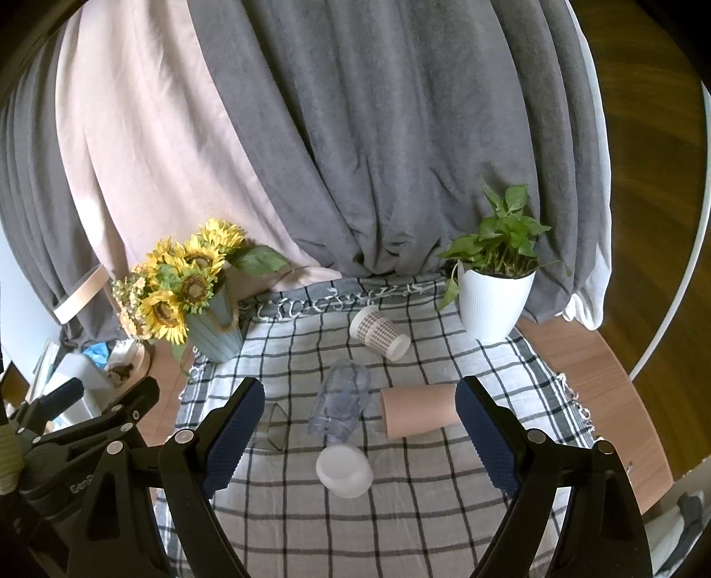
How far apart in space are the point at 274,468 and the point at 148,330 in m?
0.294

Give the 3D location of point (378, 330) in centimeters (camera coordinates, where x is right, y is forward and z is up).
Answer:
(3.2, 45.4, -4.3)

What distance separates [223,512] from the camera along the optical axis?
274 mm

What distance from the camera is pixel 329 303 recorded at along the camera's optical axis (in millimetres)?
605

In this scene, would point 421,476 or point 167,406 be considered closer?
point 421,476

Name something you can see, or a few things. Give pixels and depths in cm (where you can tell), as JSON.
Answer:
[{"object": "white cup", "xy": [345, 470], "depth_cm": 27.4}, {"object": "green plant", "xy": [493, 303], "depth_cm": 39.5}, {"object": "checked paper cup", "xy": [380, 332], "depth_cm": 45.2}, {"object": "pink paper cup", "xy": [420, 411], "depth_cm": 32.2}, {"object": "clear plastic cup", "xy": [342, 400]}]

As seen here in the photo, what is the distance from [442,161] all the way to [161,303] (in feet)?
1.816

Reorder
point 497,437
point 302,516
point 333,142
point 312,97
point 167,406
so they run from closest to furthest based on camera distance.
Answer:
point 497,437 < point 302,516 < point 312,97 < point 333,142 < point 167,406

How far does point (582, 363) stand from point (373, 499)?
43.4cm

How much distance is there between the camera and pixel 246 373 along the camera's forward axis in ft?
1.592

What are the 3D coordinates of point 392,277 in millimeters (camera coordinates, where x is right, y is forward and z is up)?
(74, 601, 59)

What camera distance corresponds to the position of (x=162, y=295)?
0.329 meters

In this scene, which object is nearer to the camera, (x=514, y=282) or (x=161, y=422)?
(x=514, y=282)

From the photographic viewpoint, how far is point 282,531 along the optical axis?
256 mm

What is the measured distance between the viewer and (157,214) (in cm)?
43.3

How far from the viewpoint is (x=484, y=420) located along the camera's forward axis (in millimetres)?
80

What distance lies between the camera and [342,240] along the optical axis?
1.728ft

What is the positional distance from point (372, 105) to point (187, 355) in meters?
0.656
